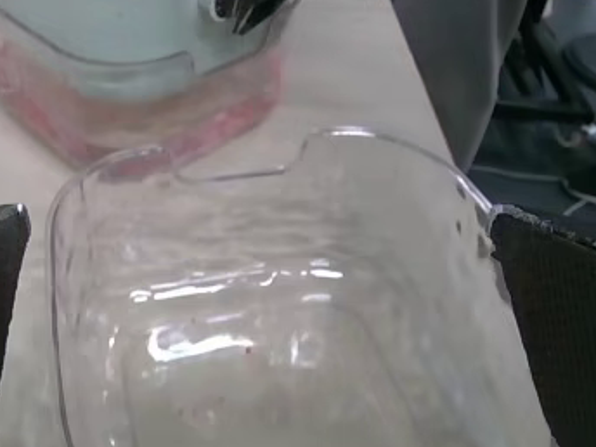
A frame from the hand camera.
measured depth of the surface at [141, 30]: 28.6 cm
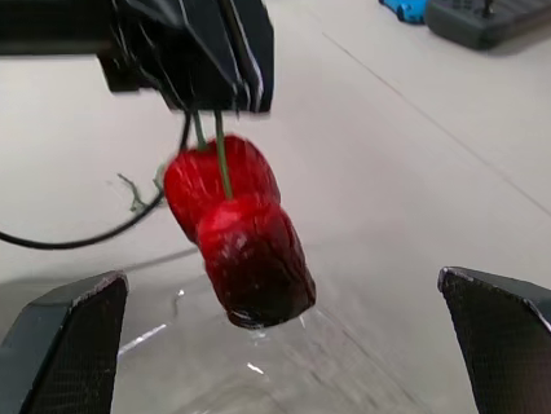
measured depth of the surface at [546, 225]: 36.7 cm
